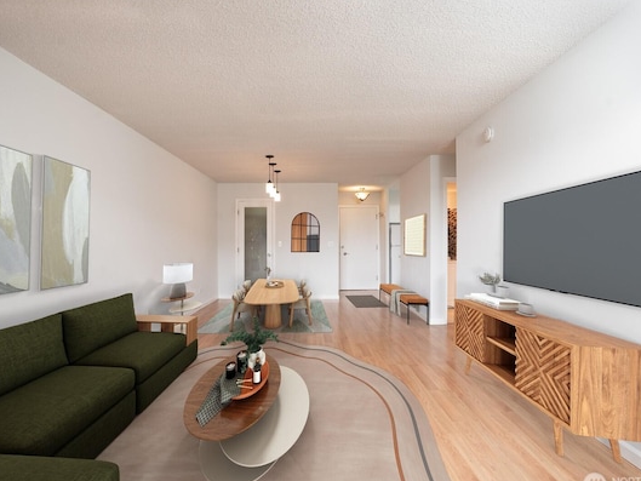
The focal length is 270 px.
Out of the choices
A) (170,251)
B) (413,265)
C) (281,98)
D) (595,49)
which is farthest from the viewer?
(413,265)

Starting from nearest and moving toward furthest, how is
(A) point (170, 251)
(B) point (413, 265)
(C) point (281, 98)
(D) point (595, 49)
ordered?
(D) point (595, 49) < (C) point (281, 98) < (A) point (170, 251) < (B) point (413, 265)

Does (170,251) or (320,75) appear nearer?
(320,75)

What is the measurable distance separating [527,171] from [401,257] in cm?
332

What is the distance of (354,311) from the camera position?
522 cm

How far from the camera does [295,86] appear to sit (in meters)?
2.45

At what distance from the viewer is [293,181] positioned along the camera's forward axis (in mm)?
6100

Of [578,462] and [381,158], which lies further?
[381,158]

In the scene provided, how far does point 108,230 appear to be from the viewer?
2836 mm

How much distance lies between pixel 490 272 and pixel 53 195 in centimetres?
420

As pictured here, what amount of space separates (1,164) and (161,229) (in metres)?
2.12

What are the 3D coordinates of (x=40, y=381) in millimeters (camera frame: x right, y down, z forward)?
(-1820, 913, 1656)

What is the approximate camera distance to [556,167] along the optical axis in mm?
2266

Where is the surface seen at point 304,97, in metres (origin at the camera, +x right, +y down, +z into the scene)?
(-0.17, -1.37, 2.64)

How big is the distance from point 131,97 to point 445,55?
110 inches

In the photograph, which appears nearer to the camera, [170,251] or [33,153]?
[33,153]

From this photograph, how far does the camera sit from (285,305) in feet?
15.7

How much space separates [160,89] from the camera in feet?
8.02

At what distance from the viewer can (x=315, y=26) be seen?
1792mm

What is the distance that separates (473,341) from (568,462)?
1.01 m

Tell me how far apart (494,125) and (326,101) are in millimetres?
1786

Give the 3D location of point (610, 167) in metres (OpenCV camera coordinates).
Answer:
(1.87, -0.47, 1.89)

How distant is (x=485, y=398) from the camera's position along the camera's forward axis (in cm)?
240
